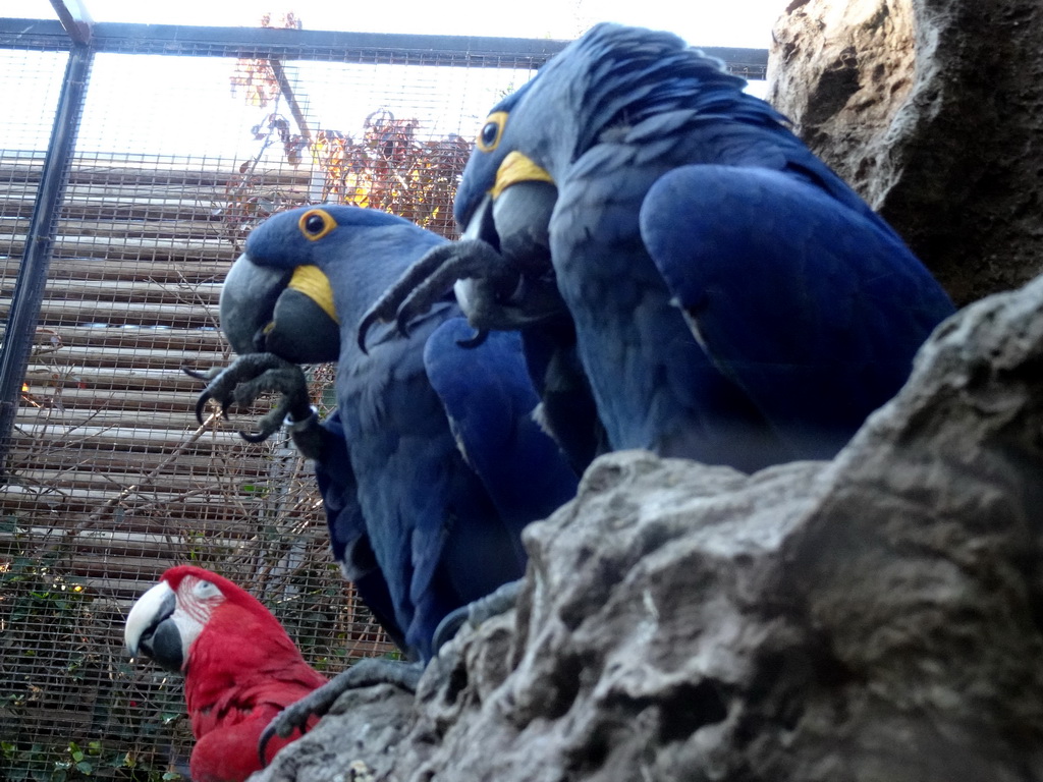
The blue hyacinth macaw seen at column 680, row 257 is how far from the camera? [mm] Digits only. 925
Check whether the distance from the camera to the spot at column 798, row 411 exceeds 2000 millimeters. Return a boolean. false
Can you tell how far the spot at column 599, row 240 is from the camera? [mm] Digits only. 987
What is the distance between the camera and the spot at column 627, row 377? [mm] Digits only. 995
